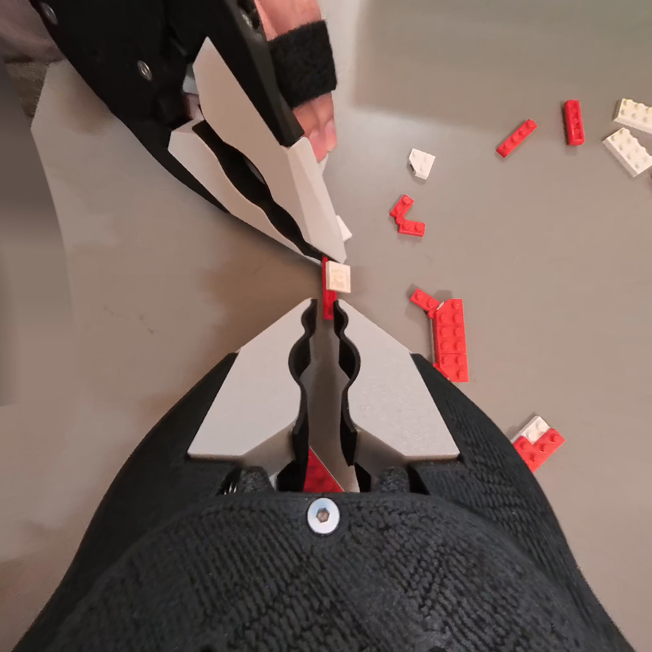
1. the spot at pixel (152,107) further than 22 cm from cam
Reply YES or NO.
NO
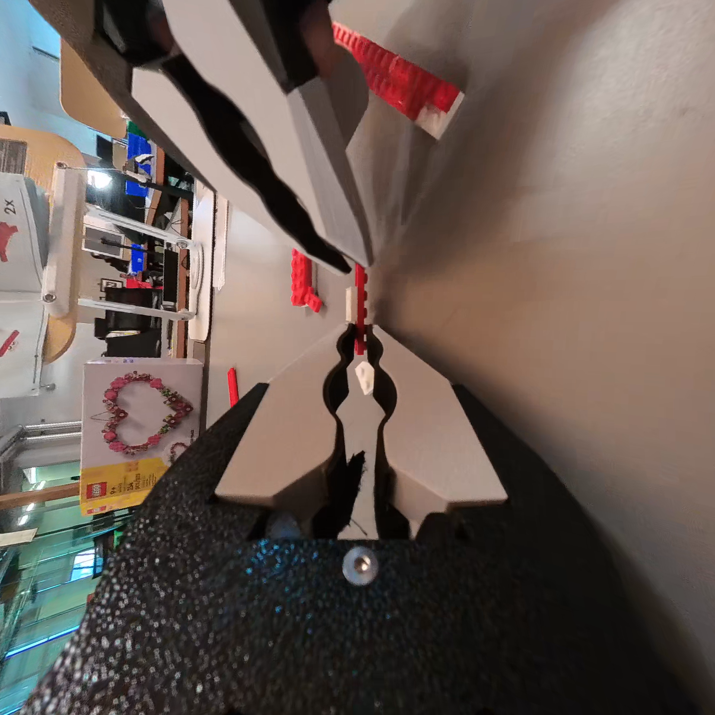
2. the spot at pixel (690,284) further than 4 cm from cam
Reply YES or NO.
YES
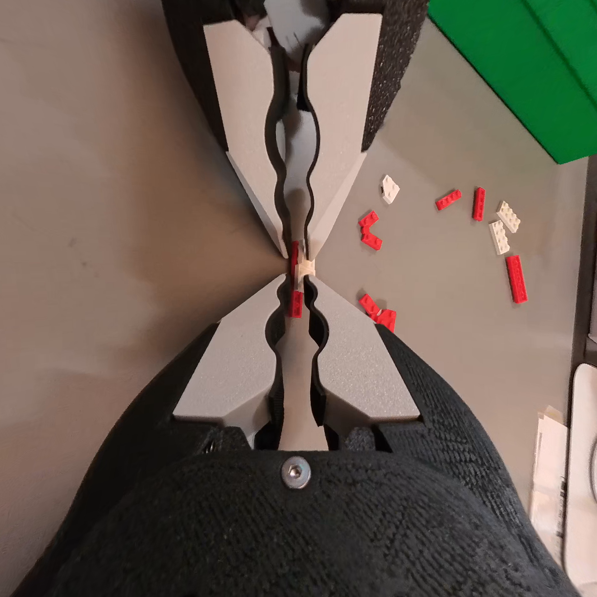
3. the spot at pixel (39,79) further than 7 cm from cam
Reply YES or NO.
YES
